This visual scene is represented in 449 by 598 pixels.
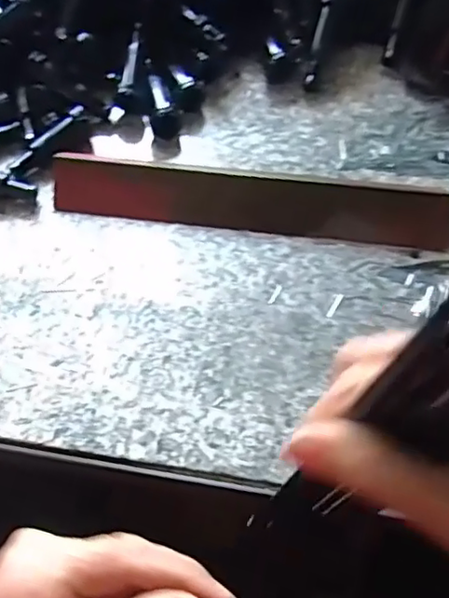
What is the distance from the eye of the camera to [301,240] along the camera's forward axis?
1.388 ft

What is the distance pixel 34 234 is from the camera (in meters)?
0.406

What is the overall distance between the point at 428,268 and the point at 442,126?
121 mm

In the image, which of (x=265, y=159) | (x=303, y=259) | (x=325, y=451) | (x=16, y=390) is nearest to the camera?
(x=325, y=451)

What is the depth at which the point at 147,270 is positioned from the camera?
1.300 feet

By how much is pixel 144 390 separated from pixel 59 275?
0.328 ft

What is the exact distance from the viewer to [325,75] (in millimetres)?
492

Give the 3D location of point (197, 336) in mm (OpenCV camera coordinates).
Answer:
(-18, 24, 379)

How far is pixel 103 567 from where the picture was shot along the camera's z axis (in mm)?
202

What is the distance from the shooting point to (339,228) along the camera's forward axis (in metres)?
0.438

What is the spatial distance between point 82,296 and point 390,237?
211 millimetres

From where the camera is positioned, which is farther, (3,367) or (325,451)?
(3,367)

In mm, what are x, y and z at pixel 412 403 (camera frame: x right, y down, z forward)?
(58, 34, 199)

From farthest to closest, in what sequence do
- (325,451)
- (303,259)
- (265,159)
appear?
1. (265,159)
2. (303,259)
3. (325,451)

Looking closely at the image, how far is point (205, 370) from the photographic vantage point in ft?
1.207

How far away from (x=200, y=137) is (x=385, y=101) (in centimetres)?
13.8

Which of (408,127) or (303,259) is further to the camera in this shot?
(408,127)

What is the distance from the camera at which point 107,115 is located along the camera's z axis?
0.454m

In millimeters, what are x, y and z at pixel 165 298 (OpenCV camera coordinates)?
(-39, 0, 388)

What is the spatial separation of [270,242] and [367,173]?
0.303 ft

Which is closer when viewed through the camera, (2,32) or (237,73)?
(2,32)

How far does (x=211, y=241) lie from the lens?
41.4cm

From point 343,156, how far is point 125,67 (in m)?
0.171
